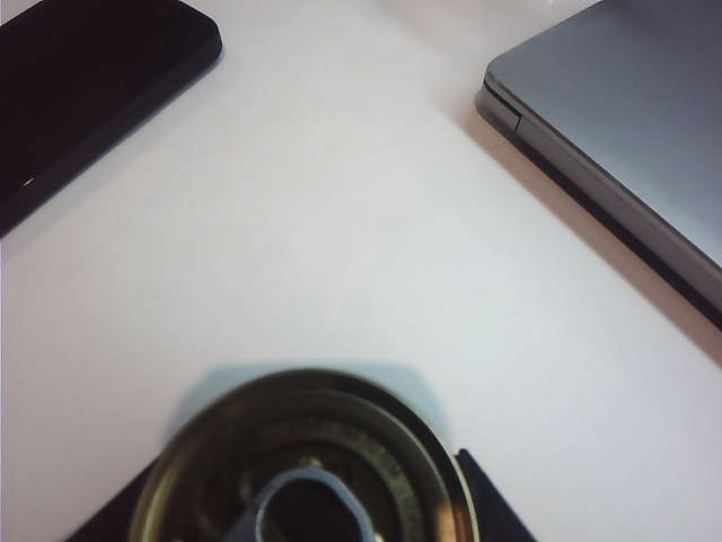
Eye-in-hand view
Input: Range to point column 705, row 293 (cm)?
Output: 17.4
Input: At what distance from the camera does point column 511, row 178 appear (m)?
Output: 0.208
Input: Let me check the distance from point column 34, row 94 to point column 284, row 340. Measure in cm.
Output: 14.8
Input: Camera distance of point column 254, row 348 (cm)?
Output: 17.2
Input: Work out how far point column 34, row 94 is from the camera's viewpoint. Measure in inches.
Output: 8.2
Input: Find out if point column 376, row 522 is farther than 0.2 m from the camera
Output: no
